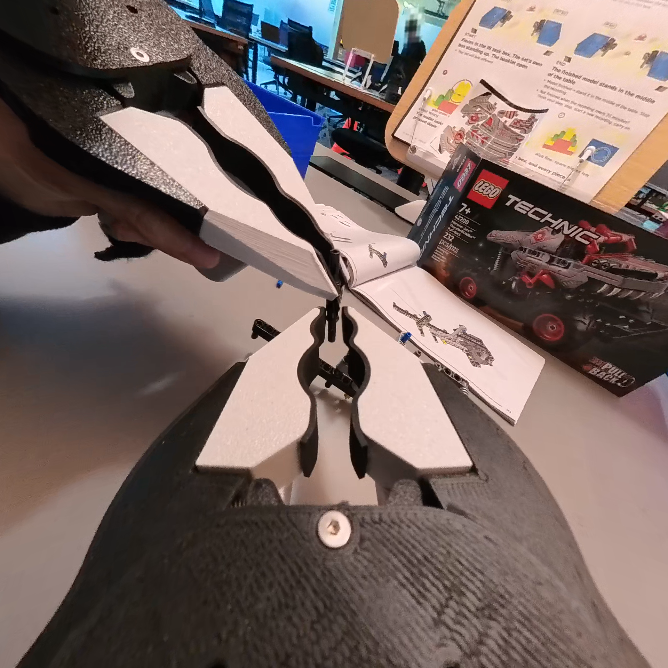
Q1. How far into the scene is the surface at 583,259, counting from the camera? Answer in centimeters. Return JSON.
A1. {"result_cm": 27.5}

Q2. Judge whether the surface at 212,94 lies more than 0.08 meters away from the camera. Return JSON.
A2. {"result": true}

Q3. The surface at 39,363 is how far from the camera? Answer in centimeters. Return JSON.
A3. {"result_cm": 16.6}

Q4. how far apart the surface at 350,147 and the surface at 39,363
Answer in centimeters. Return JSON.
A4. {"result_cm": 245.1}

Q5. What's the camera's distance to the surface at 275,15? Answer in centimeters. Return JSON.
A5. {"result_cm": 453.0}

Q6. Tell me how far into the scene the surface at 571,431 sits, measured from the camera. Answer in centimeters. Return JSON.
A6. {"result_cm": 24.9}

